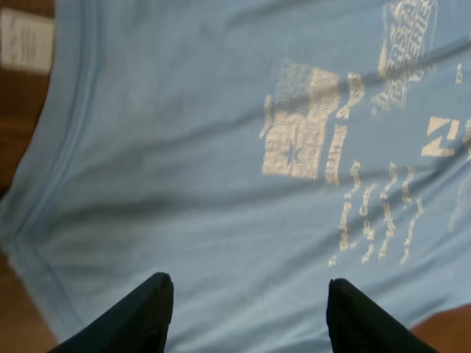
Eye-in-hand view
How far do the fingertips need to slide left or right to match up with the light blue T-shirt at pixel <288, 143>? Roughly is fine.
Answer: Roughly 3 centimeters to the right for the light blue T-shirt at pixel <288, 143>.
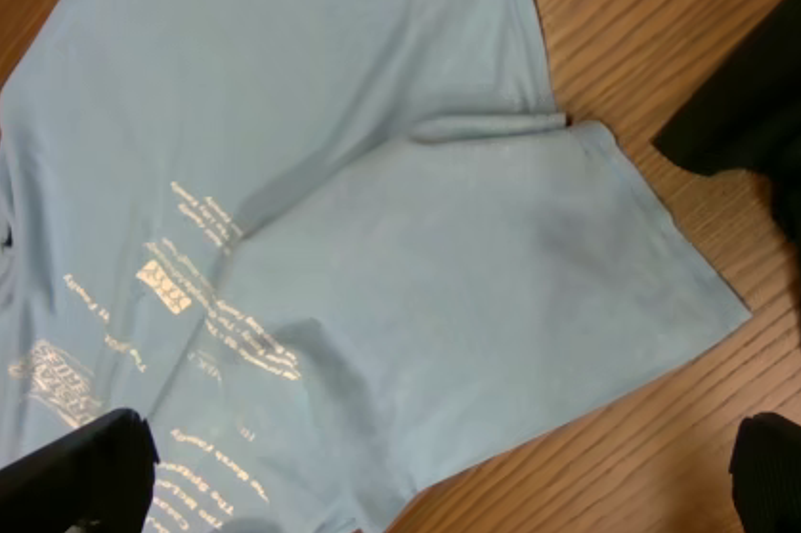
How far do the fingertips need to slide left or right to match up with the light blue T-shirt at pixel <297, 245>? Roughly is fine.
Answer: Roughly 9 centimeters to the left for the light blue T-shirt at pixel <297, 245>.
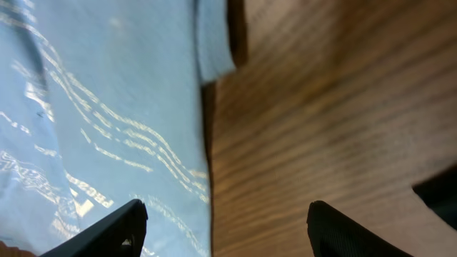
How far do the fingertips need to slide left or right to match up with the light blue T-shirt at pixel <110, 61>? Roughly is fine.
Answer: Roughly 7 centimeters to the left for the light blue T-shirt at pixel <110, 61>.
